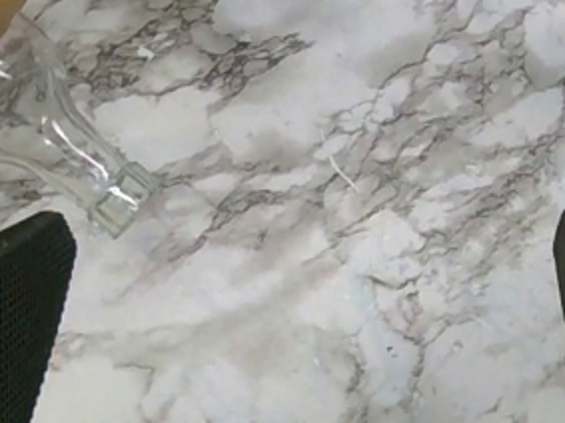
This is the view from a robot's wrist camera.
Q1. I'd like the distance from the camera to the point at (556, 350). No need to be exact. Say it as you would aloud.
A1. four hundred seventy-three millimetres

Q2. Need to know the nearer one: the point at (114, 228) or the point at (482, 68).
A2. the point at (114, 228)

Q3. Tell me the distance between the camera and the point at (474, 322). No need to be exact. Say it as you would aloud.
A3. four hundred sixty-four millimetres

